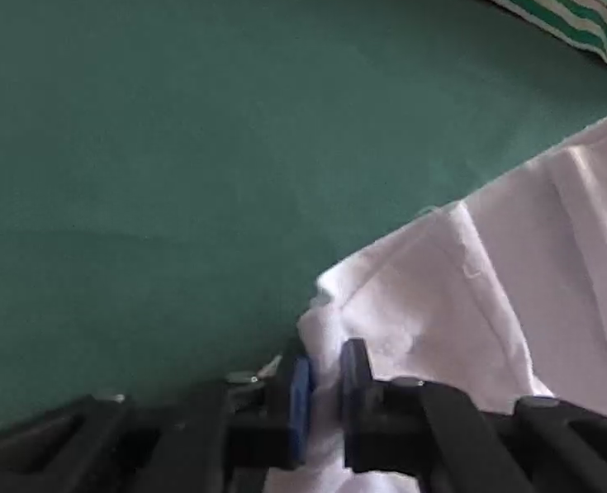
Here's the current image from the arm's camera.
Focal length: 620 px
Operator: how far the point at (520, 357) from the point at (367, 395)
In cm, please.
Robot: 8.3
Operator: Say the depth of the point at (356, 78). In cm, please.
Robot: 29.8
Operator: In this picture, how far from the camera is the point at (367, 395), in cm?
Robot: 10.9
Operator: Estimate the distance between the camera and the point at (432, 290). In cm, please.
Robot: 16.8
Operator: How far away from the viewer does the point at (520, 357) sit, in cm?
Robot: 17.3
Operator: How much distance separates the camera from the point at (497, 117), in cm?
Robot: 30.1
